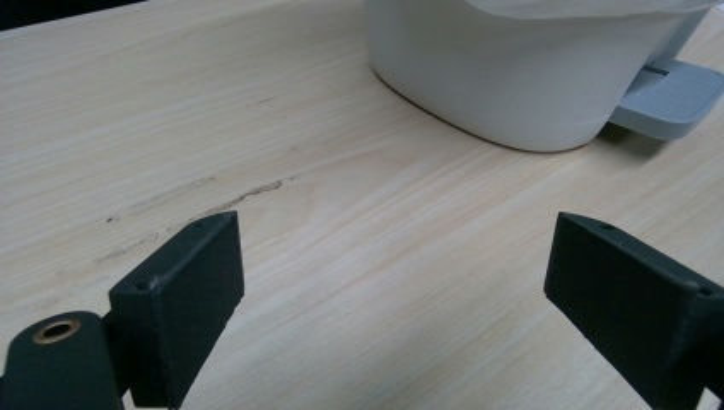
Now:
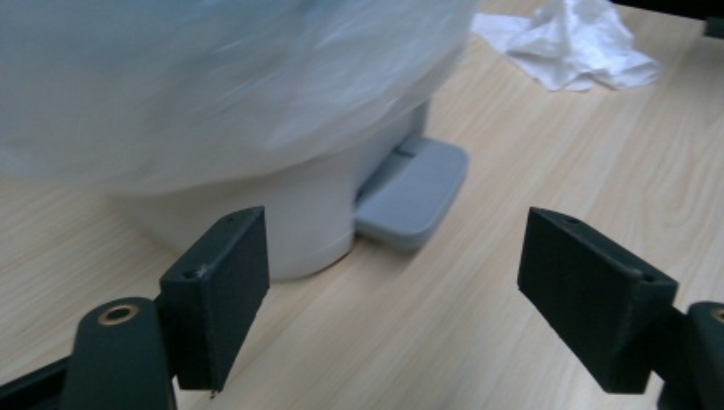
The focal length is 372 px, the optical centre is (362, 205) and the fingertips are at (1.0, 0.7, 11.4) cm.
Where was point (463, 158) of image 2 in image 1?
[723, 79]
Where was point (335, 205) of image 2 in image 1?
[608, 84]
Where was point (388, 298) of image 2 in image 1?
[626, 182]
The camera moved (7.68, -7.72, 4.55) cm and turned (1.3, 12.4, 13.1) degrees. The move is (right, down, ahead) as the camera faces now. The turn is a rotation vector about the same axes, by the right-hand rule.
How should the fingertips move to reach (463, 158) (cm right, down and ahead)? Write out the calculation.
In image 1: (723, 79)
Lens distortion: small
Without the rotation = (723, 79) rotated by (-1.3, -12.4, -13.1) degrees = (562, 48)
Shift in y = 48 - 158 = -110 px
Pixels from centre = 48 - 205 = -157 px
Depth = (focal length * move down - pixels from centre * move ahead) / shift = (372 * (-7.72) - (-157) * 4.55) / (-110) = (-2871.84 - (-714.35)) / (-110) = -2157.49 / (-110) = 19.6 cm
Right of the camera = (x - centre x) * depth / focal length = (463 - 362) * 19.6 / 372 = 5.3 cm
Down from the camera = (y - centre y) * depth / focal length = (158 - 205) * 19.6 / 372 = -2.5 cm
Offset = (right, down, depth) - fingertips = (5.3, -2.5, 19.6) - (1.0, 0.7, 11.4) = (4.3, -3.2, 8.2) cm
If I closed now, would that point be between the fingertips? no
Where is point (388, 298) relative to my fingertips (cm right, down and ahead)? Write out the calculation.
In image 1: (626, 182)
Lens distortion: small
Without the rotation = (626, 182) rotated by (-1.3, -12.4, -13.1) degrees = (510, 149)
Shift in y = 149 - 298 = -149 px
Pixels from centre = 149 - 205 = -56 px
Depth = (focal length * move down - pixels from centre * move ahead) / shift = (372 * (-7.72) - (-56) * 4.55) / (-149) = (-2871.84 - (-254.8)) / (-149) = -2617.04 / (-149) = 17.6 cm
Right of the camera = (x - centre x) * depth / focal length = (388 - 362) * 17.6 / 372 = 1.2 cm
Down from the camera = (y - centre y) * depth / focal length = (298 - 205) * 17.6 / 372 = 4.4 cm
Offset = (right, down, depth) - fingertips = (1.2, 4.4, 17.6) - (1.0, 0.7, 11.4) = (0.2, 3.7, 6.2) cm
If I closed now, would that point be between the fingertips? no
